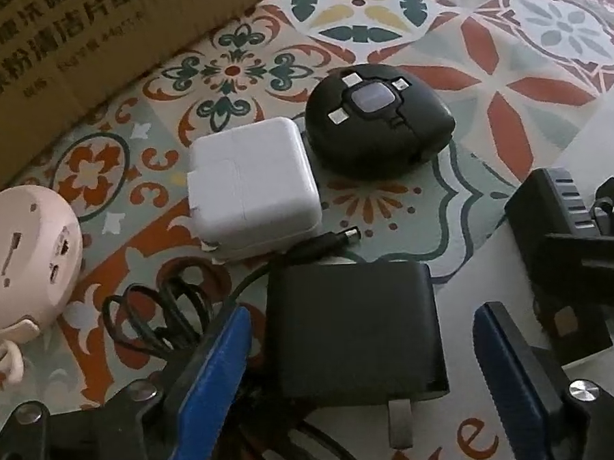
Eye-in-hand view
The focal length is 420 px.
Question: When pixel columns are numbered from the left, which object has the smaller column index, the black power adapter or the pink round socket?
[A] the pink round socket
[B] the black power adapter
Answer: [A]

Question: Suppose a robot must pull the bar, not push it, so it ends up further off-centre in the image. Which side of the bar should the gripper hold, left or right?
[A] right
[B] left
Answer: [A]

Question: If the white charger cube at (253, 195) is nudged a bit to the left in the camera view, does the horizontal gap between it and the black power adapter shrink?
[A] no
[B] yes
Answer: [A]

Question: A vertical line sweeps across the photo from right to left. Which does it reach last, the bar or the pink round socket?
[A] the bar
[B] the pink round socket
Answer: [B]

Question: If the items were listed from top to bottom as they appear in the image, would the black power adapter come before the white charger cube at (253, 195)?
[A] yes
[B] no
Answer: [B]

